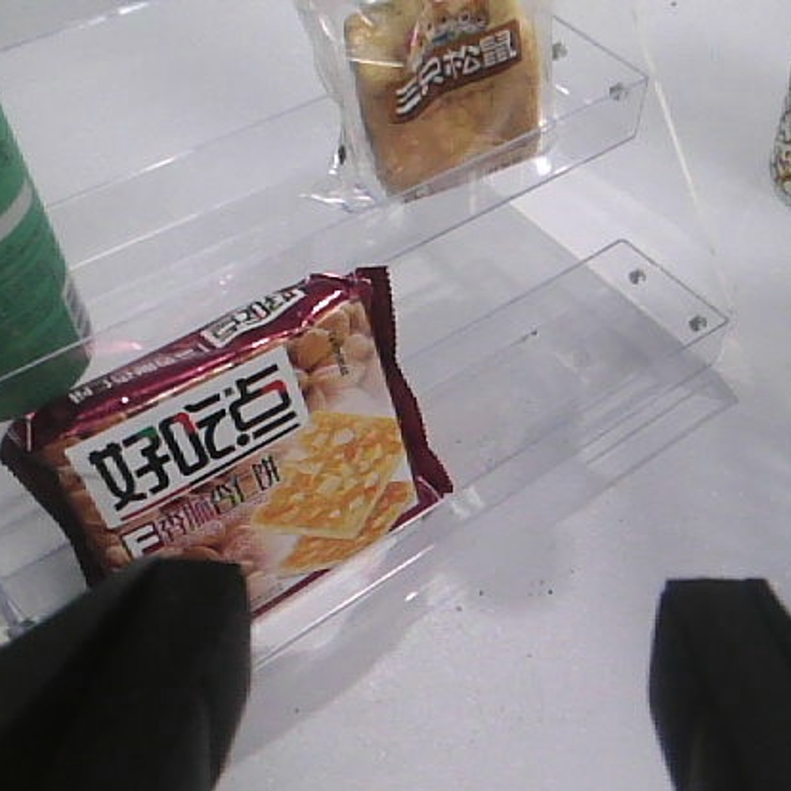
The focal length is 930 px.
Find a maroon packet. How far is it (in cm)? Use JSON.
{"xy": [258, 444], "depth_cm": 34.0}
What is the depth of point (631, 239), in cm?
55.8
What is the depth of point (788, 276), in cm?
53.8
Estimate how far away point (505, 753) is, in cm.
36.7
